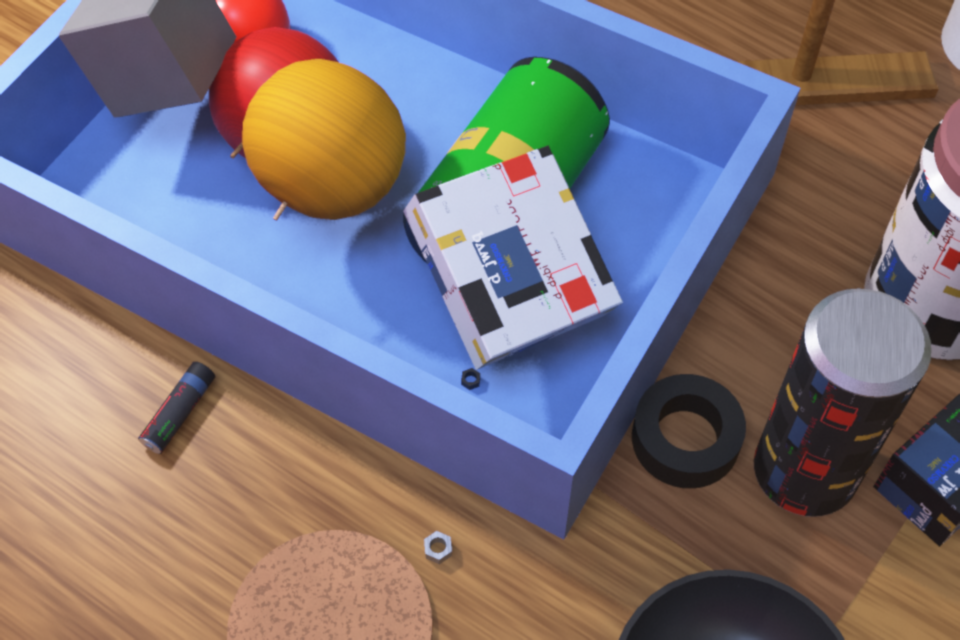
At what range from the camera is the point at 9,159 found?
739 mm

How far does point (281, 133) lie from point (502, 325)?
14.1 cm

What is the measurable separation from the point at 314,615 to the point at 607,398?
0.569 ft

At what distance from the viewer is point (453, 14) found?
2.599ft

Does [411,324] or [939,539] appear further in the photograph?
[411,324]

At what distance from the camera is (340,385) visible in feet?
2.141

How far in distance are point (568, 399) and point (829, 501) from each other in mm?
140

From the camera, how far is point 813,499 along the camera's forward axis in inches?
25.24

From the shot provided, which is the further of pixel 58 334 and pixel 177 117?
pixel 177 117

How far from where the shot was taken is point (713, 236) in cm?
66.1

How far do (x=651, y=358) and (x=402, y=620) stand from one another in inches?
6.85

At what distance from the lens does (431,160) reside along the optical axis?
0.776 metres

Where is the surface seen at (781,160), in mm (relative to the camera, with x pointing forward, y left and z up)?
(780, -176, 93)

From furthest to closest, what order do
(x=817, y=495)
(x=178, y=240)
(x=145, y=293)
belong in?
(x=178, y=240), (x=145, y=293), (x=817, y=495)

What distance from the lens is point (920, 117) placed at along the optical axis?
31.36 inches

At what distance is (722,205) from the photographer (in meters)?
0.670

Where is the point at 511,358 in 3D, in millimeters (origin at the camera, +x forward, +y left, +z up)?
(707, -17, -20)
